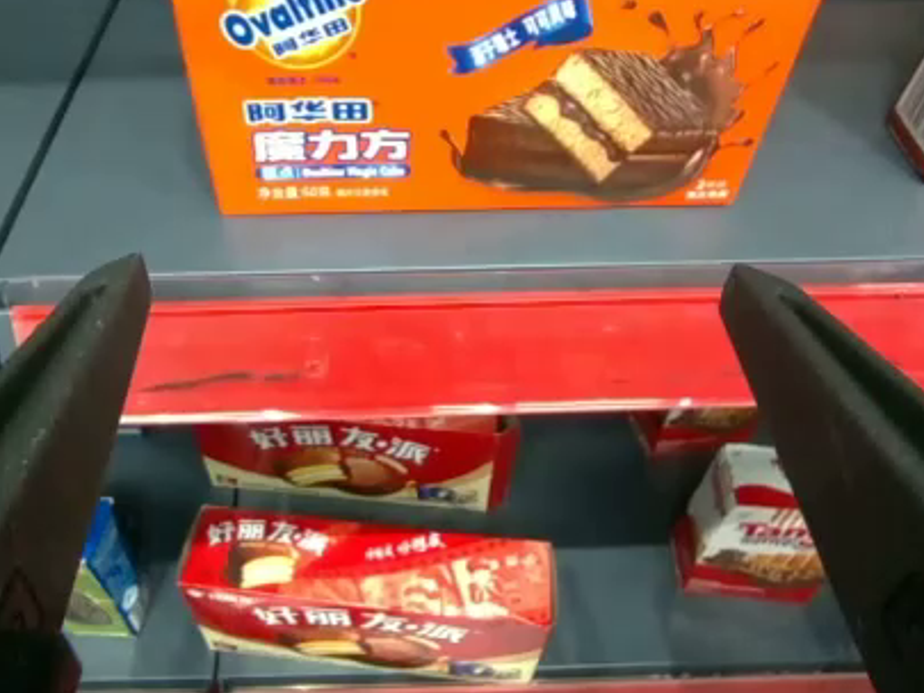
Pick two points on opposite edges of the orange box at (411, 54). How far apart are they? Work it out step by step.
Actual span ≈ 17.4 cm
Edge pixels: (185, 54), (795, 54)
Span in the image = 795 - 185 = 610 px
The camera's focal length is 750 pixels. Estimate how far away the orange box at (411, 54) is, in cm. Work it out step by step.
Depth = focal length × actual span / span in the image = 750 × 17.4 / 610 = 21.4 cm
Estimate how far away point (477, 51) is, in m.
0.21
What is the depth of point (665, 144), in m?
0.23
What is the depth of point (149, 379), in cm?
23.6
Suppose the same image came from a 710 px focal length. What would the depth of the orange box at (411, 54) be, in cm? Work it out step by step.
Depth = focal length × actual span / span in the image = 710 × 17.4 / 610 = 20.3 cm
